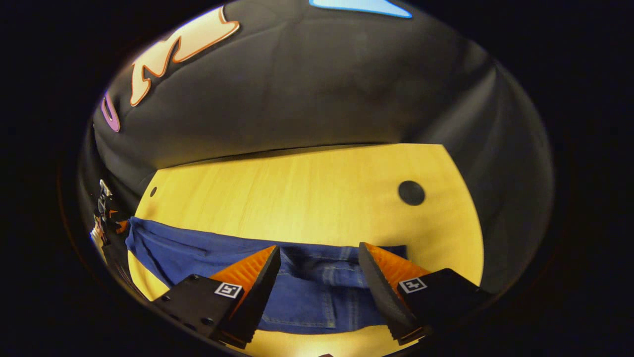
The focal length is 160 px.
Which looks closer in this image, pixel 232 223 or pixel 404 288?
pixel 404 288

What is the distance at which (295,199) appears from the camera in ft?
1.003

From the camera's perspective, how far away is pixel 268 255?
0.389ft

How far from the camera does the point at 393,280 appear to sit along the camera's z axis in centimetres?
7.4

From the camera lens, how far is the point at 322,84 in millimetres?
228

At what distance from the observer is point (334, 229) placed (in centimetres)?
26.0

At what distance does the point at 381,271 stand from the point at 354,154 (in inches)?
12.29

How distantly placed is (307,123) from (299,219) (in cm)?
21.8

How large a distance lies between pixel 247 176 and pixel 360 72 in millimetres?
349

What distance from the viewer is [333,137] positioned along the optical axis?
34.3cm

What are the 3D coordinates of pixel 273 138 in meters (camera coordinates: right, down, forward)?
(-0.102, -0.114, 0.342)

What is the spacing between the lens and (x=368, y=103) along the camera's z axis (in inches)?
10.23

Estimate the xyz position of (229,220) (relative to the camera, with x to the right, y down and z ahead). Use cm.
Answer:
(-18.5, 9.2, 28.9)

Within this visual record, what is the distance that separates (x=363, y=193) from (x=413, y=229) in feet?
0.417

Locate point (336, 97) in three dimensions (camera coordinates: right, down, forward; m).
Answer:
(0.035, -0.176, 0.253)

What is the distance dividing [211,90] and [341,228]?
394mm

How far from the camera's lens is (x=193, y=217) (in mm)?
298

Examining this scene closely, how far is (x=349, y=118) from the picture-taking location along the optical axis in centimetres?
29.4

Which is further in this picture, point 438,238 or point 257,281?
point 438,238

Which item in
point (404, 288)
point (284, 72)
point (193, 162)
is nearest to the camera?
point (404, 288)

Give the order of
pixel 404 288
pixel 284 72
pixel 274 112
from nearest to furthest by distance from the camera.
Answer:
pixel 404 288 < pixel 284 72 < pixel 274 112

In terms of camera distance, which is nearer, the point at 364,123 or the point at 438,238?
the point at 438,238

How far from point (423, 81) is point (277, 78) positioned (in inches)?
10.99
